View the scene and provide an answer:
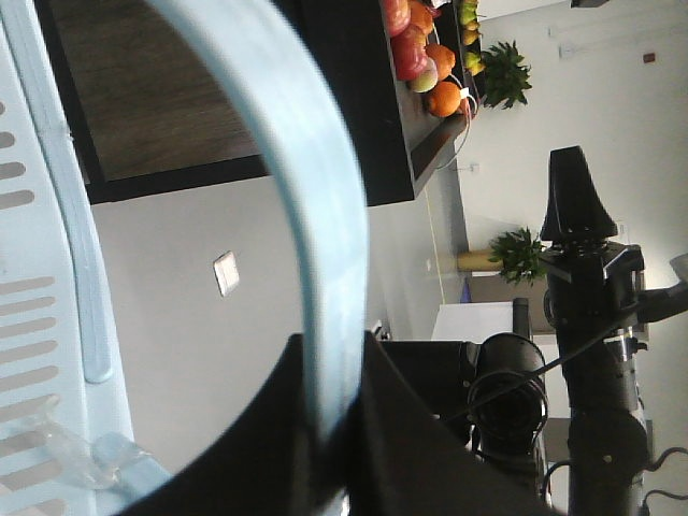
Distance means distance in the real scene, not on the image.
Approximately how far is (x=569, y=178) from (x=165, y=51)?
757 mm

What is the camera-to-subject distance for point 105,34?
961 mm

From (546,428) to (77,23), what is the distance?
3.264ft

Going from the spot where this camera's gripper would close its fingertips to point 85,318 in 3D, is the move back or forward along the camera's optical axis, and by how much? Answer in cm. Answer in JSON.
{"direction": "forward", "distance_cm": 13.9}

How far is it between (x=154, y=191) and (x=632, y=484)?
88.4 cm

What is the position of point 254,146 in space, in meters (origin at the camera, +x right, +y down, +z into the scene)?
(-0.133, -0.159, 0.940)

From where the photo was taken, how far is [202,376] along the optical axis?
168.4 centimetres

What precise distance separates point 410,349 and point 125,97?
713mm

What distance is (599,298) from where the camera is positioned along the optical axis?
1.363 ft

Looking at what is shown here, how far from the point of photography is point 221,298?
1.79m

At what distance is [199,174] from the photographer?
3.231ft

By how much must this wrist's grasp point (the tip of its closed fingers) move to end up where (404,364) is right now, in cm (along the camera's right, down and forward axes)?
(8.1, 10.9, 45.3)

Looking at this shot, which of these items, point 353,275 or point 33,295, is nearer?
point 353,275

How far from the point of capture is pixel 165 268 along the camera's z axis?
1478 millimetres

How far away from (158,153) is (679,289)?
854mm

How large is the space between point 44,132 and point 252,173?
69.6 centimetres

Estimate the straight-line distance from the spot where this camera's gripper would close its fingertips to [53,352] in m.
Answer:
0.18

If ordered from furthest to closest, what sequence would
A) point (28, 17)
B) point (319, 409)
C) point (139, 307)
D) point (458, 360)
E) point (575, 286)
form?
point (139, 307), point (458, 360), point (575, 286), point (28, 17), point (319, 409)

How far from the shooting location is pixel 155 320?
148.2 centimetres

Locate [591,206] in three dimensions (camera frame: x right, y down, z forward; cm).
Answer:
(20.4, -2.3, 41.4)

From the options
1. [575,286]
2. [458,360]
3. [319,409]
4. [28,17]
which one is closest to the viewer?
[319,409]

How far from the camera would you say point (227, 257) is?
5.825ft

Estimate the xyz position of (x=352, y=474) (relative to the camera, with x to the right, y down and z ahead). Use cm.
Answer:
(0.4, 4.2, 9.4)

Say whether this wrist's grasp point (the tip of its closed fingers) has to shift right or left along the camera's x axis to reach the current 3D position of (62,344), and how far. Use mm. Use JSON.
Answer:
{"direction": "left", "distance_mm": 126}

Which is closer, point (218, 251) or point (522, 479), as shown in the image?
point (522, 479)

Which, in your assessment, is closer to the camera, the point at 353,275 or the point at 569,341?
the point at 353,275

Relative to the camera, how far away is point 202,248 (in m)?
1.65
